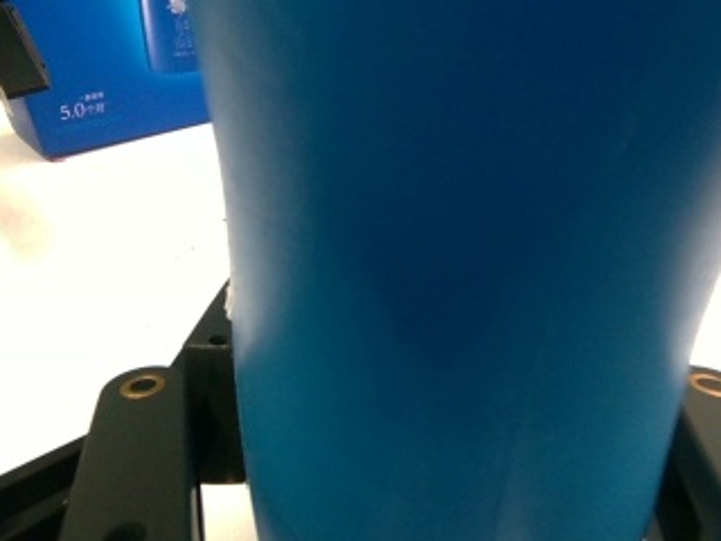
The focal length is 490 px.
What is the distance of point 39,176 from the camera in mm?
338

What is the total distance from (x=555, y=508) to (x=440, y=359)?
2.5 centimetres

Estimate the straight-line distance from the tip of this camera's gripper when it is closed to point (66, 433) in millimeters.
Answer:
123

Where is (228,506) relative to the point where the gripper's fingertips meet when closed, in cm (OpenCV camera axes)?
(-4.3, 5.7, 1.9)

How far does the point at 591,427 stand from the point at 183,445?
0.049 meters

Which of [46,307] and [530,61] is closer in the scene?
[530,61]

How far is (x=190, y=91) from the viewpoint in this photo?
0.411m

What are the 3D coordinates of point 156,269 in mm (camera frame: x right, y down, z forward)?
(-101, -1, 240)

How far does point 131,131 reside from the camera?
1.288ft

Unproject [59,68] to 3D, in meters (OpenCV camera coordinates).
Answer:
(-0.211, -0.142, 0.339)

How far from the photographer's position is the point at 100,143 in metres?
0.379

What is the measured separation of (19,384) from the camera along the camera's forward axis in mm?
177

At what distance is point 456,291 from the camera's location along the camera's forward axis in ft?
0.144

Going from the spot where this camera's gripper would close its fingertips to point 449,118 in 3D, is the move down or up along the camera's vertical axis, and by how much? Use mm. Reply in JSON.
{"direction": "up", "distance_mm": 18}

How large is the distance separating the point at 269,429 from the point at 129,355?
15.1 cm

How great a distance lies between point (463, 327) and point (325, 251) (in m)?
0.015

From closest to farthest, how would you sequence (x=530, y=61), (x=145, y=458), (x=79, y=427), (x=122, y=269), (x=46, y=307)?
(x=530, y=61) → (x=145, y=458) → (x=79, y=427) → (x=46, y=307) → (x=122, y=269)

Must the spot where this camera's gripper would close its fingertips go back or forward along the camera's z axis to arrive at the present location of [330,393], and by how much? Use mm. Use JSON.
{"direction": "back", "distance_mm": 60}

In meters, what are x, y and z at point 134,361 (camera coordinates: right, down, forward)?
(-0.087, 0.035, 0.187)

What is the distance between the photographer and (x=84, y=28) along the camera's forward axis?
0.339 m

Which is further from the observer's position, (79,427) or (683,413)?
(79,427)

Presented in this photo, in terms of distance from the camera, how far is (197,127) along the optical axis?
1.407 feet

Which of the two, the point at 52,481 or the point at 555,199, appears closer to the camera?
the point at 555,199

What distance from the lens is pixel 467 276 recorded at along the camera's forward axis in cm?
4.3

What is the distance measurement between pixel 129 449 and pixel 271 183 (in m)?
0.041

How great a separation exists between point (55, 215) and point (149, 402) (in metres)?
0.269

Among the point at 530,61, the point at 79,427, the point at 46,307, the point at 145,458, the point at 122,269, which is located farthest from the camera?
the point at 122,269
